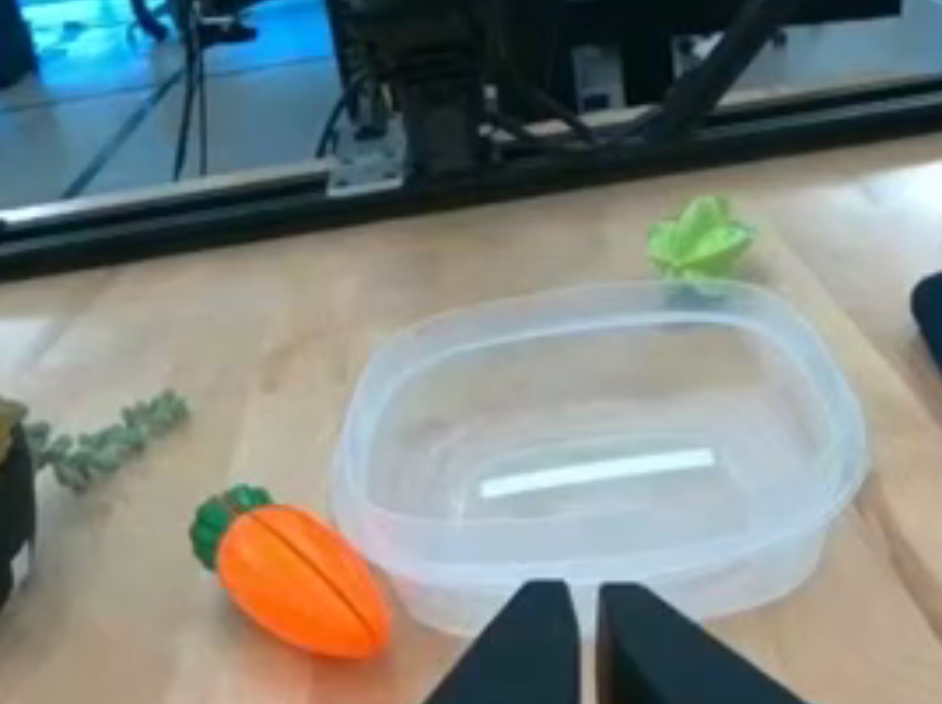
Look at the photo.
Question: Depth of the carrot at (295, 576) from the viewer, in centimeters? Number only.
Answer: 35.4

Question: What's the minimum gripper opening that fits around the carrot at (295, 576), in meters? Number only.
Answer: 0.038

